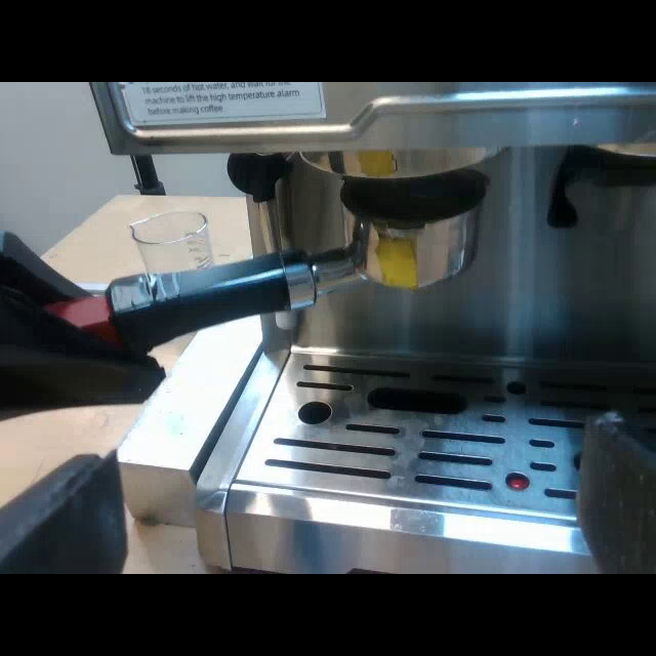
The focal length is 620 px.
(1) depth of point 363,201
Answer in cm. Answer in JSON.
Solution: {"result_cm": 25.7}
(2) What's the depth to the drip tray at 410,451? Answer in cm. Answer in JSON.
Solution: {"result_cm": 32.2}
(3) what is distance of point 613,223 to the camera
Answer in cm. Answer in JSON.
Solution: {"result_cm": 31.0}
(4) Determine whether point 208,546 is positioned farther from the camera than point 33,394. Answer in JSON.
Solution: {"result": true}
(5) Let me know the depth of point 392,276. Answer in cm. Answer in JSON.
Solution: {"result_cm": 26.2}
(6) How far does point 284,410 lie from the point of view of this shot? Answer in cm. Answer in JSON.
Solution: {"result_cm": 35.6}
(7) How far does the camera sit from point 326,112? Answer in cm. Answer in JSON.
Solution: {"result_cm": 20.0}
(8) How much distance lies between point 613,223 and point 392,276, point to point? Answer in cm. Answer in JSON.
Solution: {"result_cm": 12.7}
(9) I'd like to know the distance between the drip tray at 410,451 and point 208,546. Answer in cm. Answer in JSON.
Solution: {"result_cm": 11.4}
